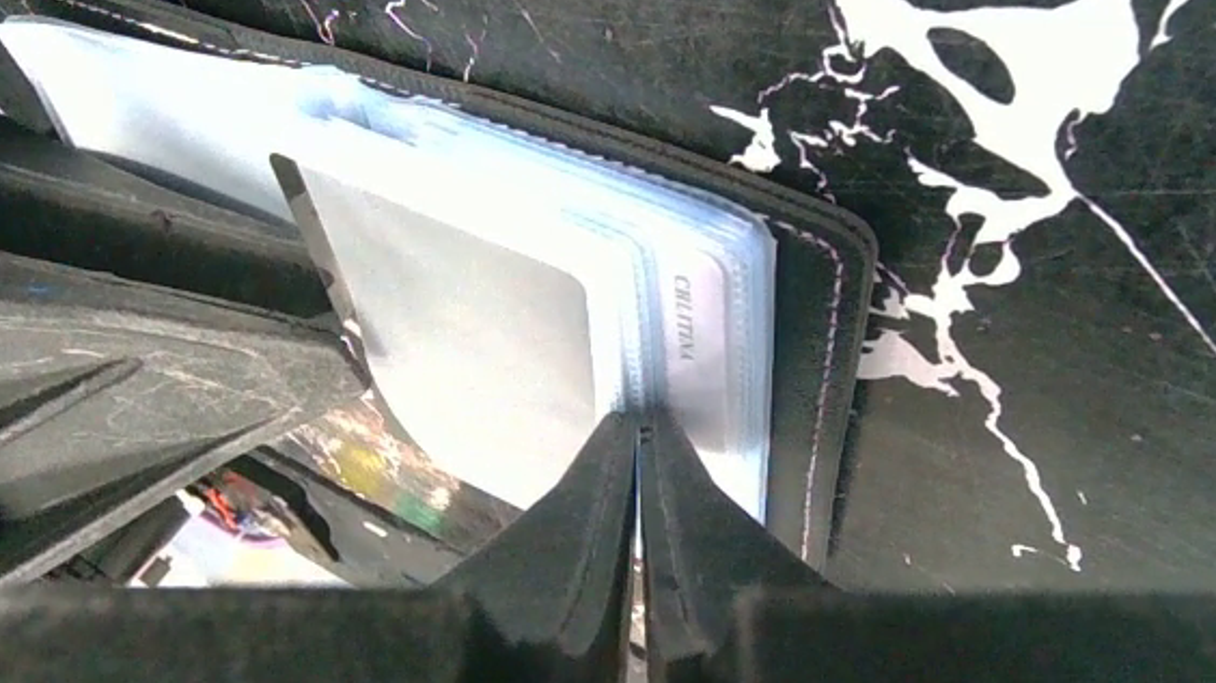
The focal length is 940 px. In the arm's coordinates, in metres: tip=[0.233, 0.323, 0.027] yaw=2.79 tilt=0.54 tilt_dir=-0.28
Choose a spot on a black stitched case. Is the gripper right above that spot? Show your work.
Black stitched case: pixel (820, 235)
Spot straight below the gripper: (675, 366)
Gap right in the picture ≈ 0.020 m
Gap up in the picture ≈ 0.047 m
Picture right, in the arm's axes = (cos(yaw), sin(yaw)) = (cos(2.79), sin(2.79)) = (-0.939, 0.344)
Picture up, in the arm's axes = (-sin(yaw), cos(yaw)) = (-0.344, -0.939)
Move = gap right * picture right + gap up * picture up = 0.020 * (-0.939, 0.344) + 0.047 * (-0.344, -0.939) = (-0.035, -0.037) m
Target = tip + move = (0.233, 0.323) + (-0.035, -0.037) = (0.198, 0.286) m
Distance to move = sqrt((-0.035)^2 + (-0.037)^2) = 0.051 m
Lined up (within 0.02 m)? 0.051 >= 0.02, so no
